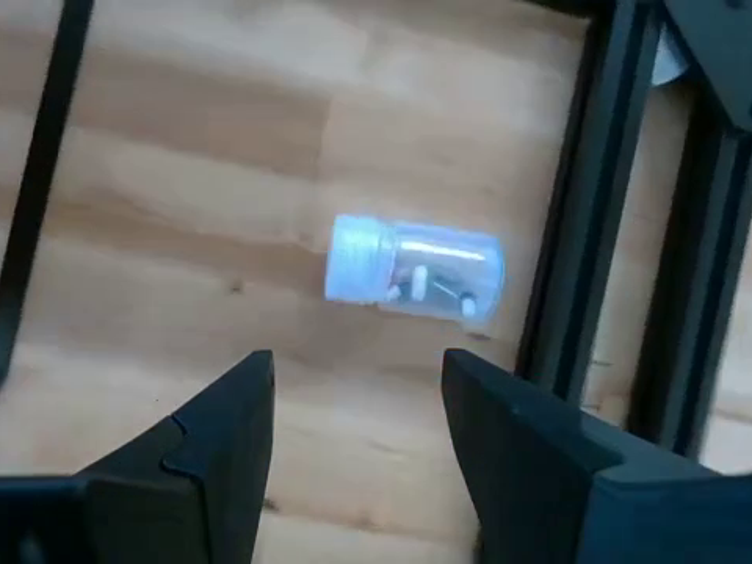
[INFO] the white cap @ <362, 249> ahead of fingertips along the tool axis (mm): 86
